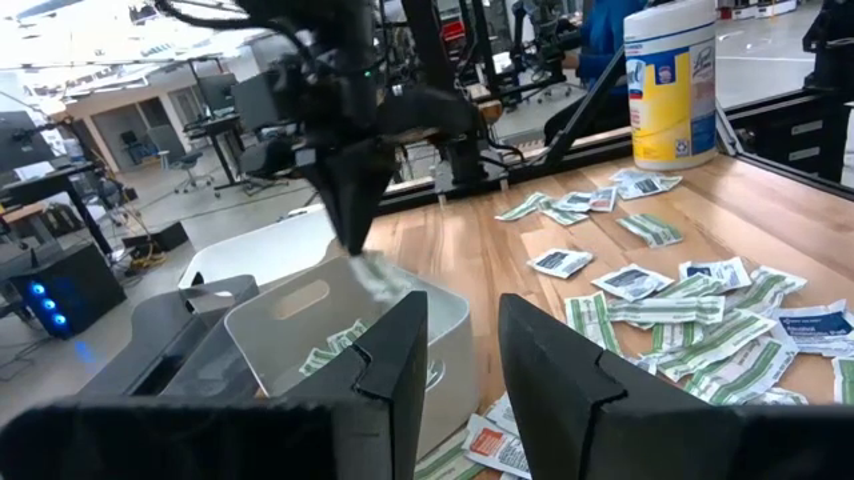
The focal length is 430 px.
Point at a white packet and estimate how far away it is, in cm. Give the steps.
Location: (558, 262)
Edges: (534, 260), (583, 266)
Span in pixels = sqrt((583 - 534)^2 + (266 - 260)^2) = 49 px
Real span: about 5.1 cm
Depth = focal length * real span / span in pixels = 430 * 5.1 / 49 = 44.8 cm
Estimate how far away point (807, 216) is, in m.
0.399
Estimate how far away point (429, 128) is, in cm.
32.9
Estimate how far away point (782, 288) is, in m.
0.318
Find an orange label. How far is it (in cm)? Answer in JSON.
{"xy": [487, 442], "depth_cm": 26.8}
